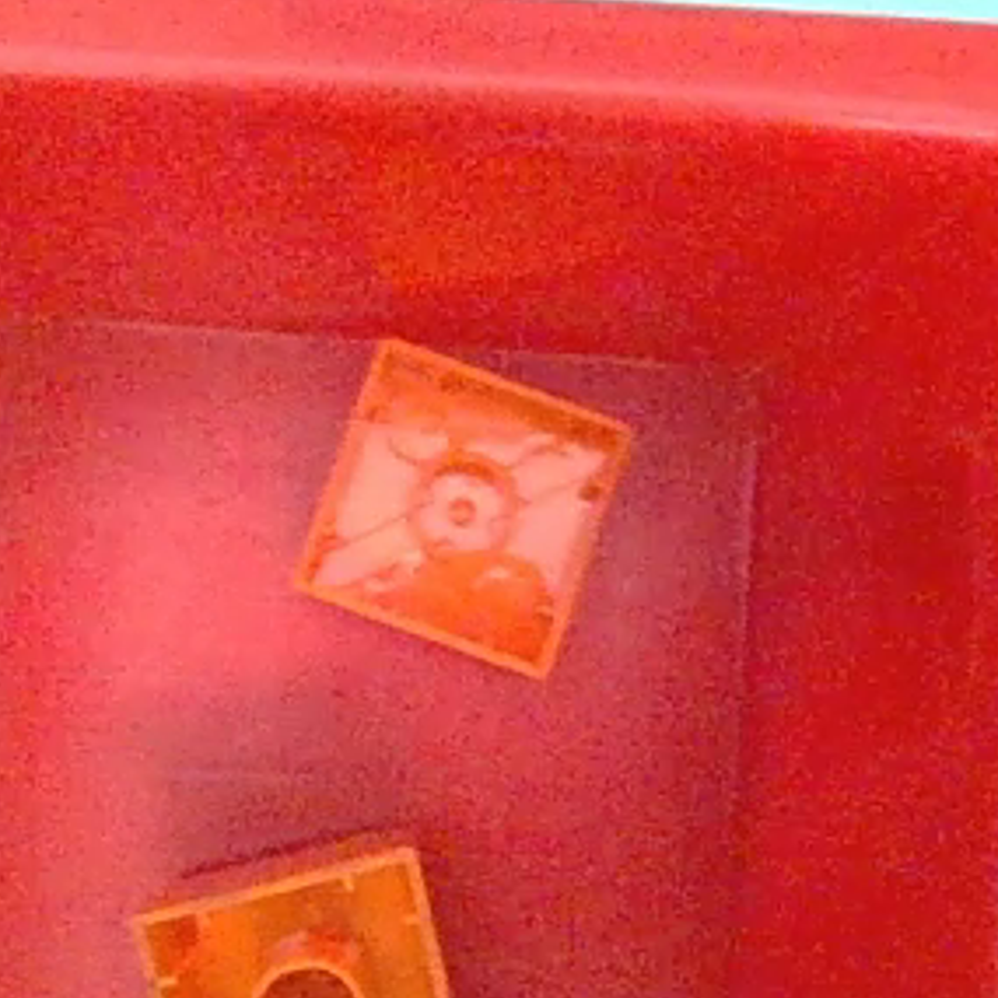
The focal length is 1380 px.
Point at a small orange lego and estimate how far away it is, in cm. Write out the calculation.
Location: (467, 491)
Edge pixels: (336, 461), (589, 554)
Apparent span = √((589 − 336)² + (554 − 461)²) = 270 px
Physical span ≈ 3.2 cm
Depth = focal length × physical span ÷ apparent span = 1380 × 3.2 ÷ 270 = 16.4 cm
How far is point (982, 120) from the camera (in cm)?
9.9
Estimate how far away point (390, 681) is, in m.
0.170
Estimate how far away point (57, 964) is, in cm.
16.8
